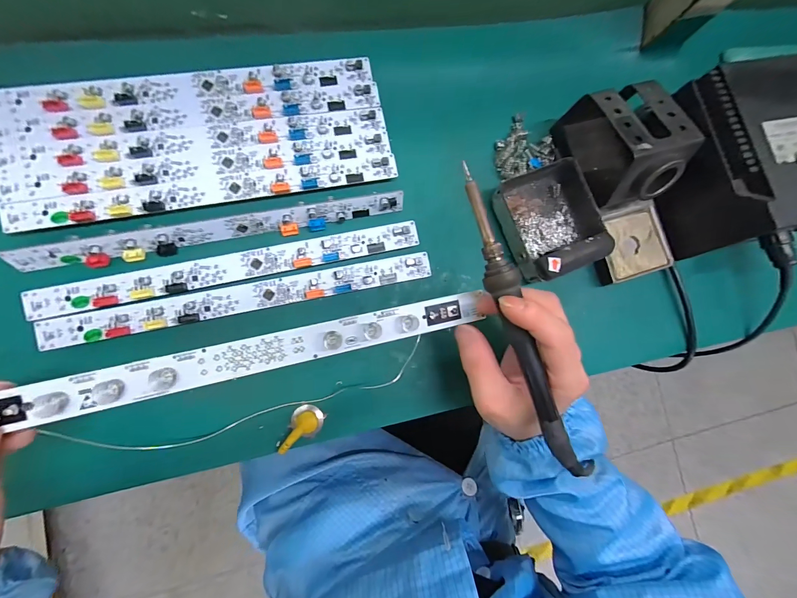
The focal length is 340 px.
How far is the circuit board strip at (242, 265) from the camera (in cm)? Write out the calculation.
Endpoints: (22, 308), (416, 234)
Actual span ≈ 31.4 cm
Apparent span = √((416 - 22)² + (308 - 234)²) = 401 px
Depth = focal length · actual span / apparent span = 340 · 31.4 / 401 = 26.6 cm
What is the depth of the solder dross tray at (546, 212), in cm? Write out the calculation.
Endpoints: (530, 172), (571, 272)
Actual span ≈ 9.6 cm
Apparent span = √((571 - 530)² + (272 - 172)²) = 108 px
Depth = focal length · actual span / apparent span = 340 · 9.6 / 108 = 30.2 cm
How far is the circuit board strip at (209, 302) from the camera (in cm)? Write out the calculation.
Endpoints: (34, 337), (431, 265)
Actual span ≈ 31.4 cm
Apparent span = √((431 - 34)² + (337 - 265)²) = 403 px
Depth = focal length · actual span / apparent span = 340 · 31.4 / 403 = 26.5 cm
